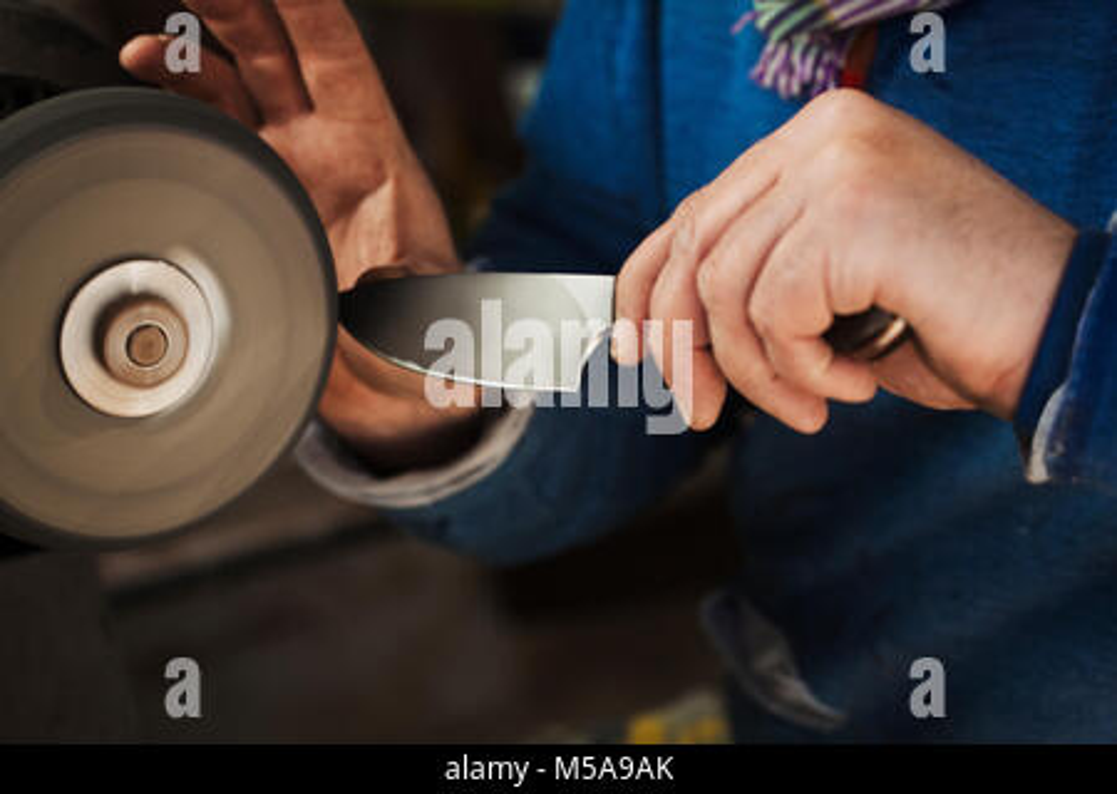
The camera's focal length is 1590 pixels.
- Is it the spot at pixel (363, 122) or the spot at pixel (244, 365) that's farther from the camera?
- the spot at pixel (363, 122)
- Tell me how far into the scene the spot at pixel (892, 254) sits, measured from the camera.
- approx. 50.3 centimetres
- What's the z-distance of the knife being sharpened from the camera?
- approx. 55.7 centimetres
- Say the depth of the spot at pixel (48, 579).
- approx. 62.0 centimetres
